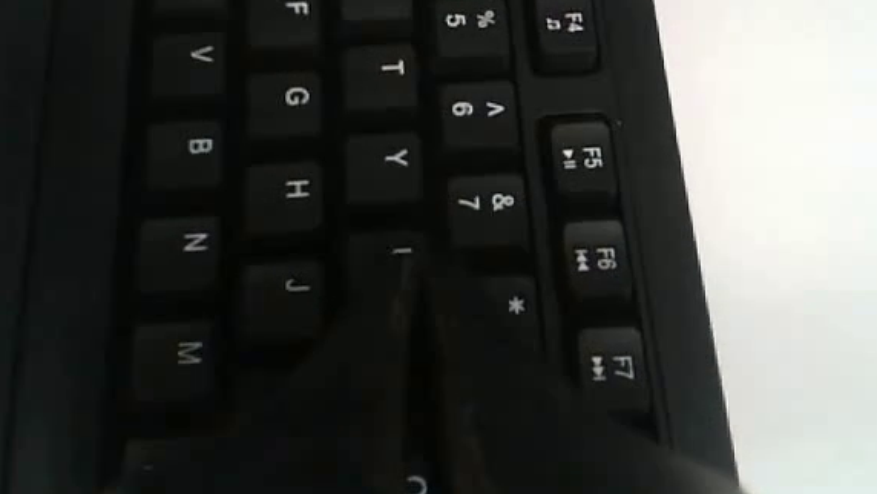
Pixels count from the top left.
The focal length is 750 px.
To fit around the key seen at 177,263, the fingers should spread 1.4 cm.
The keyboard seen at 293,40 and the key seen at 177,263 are 4.8 cm apart.
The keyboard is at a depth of 15.2 cm.
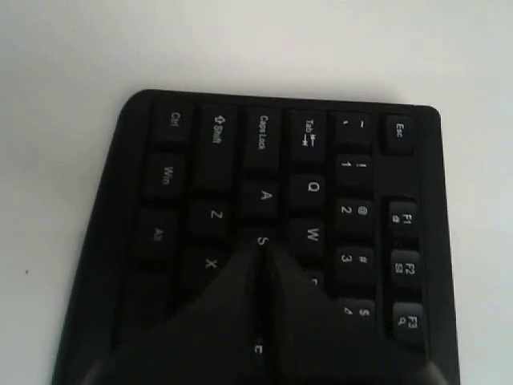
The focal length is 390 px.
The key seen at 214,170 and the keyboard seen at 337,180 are 5.0 cm apart.
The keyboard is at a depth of 15.8 cm.
